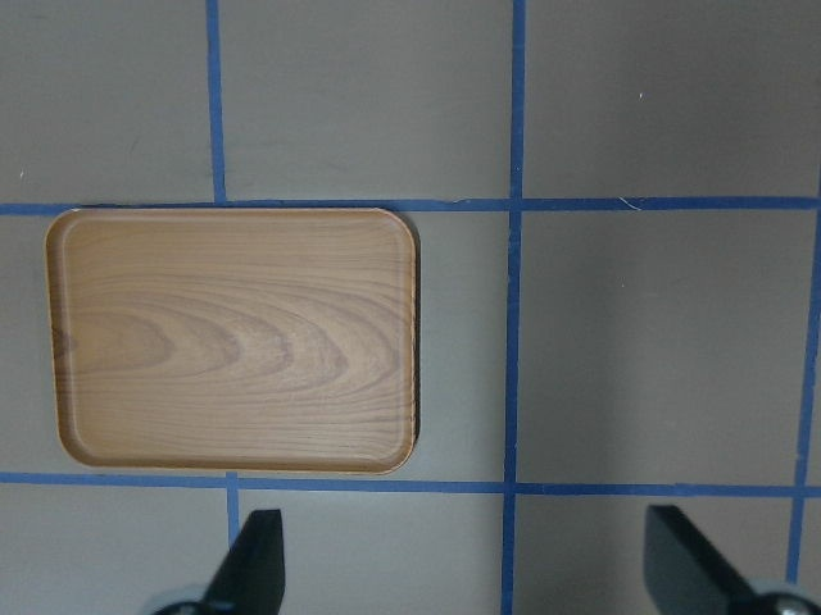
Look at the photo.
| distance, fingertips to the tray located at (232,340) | 38.8 centimeters |
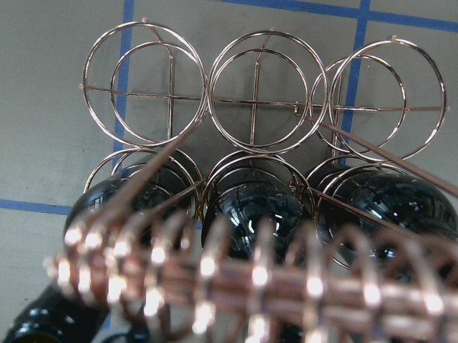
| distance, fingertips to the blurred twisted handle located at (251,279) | 6.5 centimeters |
